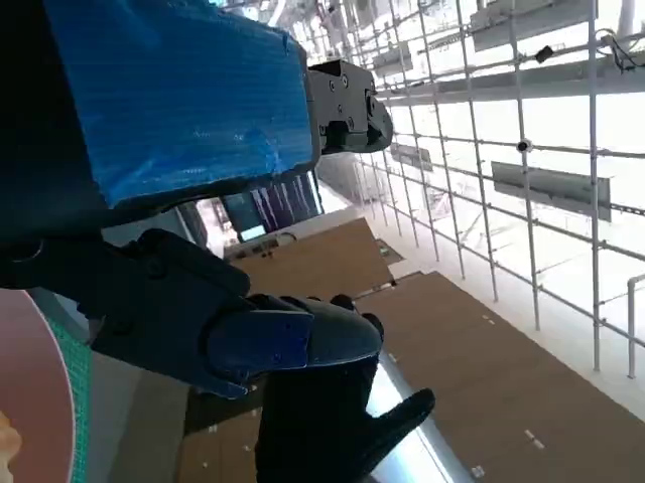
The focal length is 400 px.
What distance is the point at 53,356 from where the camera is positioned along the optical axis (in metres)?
0.295

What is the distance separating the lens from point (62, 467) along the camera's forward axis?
263 millimetres

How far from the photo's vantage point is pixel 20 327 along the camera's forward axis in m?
0.285

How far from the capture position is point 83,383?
487 mm

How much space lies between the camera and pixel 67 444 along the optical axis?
27.4 cm

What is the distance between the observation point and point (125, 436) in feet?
6.435

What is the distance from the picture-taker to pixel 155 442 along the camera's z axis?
2213mm

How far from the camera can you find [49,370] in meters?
0.293
